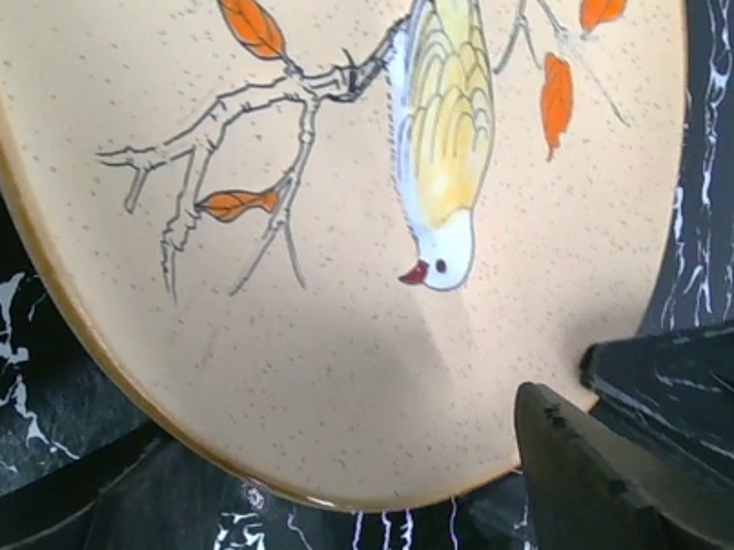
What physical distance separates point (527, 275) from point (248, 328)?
0.086 metres

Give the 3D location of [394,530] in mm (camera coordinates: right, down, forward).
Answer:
(10, 92, 251)

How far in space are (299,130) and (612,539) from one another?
83 mm

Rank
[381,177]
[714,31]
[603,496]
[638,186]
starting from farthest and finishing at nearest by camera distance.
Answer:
[714,31], [638,186], [381,177], [603,496]

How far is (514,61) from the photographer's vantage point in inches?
6.78

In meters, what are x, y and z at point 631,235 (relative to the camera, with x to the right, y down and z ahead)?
(0.075, -0.011, 0.199)

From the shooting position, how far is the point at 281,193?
0.123 meters

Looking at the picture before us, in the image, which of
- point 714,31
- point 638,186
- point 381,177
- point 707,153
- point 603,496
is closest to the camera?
point 603,496

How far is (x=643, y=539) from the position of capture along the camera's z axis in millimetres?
74

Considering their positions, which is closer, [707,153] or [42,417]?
[42,417]

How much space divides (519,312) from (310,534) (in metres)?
0.103

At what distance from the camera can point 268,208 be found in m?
0.120

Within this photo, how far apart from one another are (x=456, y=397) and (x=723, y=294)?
352 millimetres

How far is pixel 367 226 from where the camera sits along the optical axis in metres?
0.139

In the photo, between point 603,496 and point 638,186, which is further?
point 638,186

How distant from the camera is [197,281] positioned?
10.8 centimetres

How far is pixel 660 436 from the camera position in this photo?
183 mm

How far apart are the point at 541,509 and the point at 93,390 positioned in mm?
102

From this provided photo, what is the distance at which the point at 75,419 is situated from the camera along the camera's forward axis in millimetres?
160

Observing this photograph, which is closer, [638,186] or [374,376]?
[374,376]

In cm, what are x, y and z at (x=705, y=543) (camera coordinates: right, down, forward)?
(3.2, 2.5, 6.4)

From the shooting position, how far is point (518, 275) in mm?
173

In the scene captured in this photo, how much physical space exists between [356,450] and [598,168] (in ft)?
0.360
